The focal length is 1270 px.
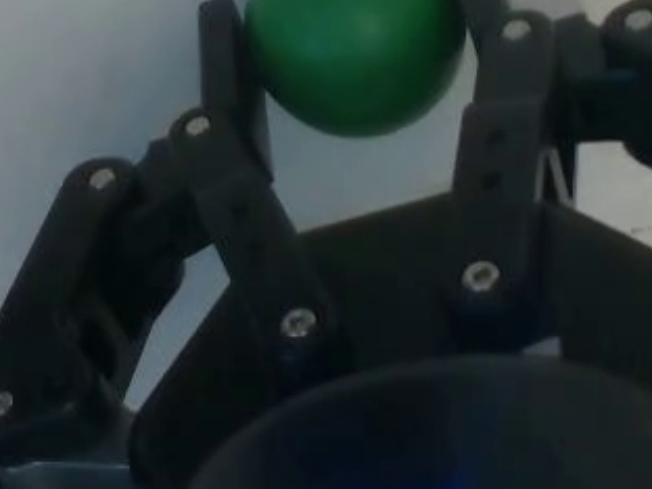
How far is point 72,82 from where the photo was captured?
0.316 m

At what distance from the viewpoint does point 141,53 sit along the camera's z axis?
312 mm

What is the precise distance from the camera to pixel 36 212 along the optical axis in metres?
0.343

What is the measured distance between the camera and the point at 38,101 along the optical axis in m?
0.319

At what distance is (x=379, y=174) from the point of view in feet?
1.120

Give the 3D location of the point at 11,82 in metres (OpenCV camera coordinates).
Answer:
(-0.080, -0.041, 0.315)

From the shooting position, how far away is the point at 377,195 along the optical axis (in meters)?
0.346

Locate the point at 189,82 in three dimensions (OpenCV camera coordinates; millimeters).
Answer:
(-34, -41, 318)

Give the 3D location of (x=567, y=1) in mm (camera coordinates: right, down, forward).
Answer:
(58, -59, 311)

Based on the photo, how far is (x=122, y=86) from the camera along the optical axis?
0.318m

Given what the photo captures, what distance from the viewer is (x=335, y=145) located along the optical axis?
1.098ft

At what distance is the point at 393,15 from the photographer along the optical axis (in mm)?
213
